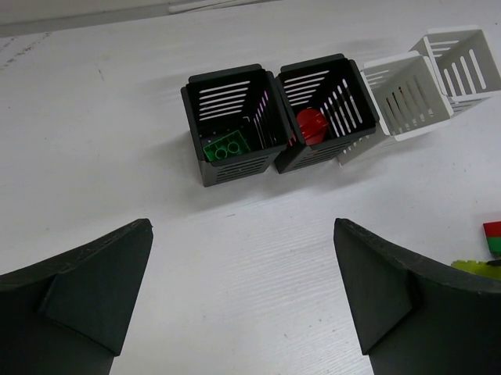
Does the white basket seen at (458, 51) lie on the left-hand or right-hand side of the gripper? Answer in JSON.

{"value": "right"}

What is the depth gap between the gripper fingertips and the white basket seen at (458, 51), along the approach direction only? Answer in centimetres. Answer in JSON.

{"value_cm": 28.0}

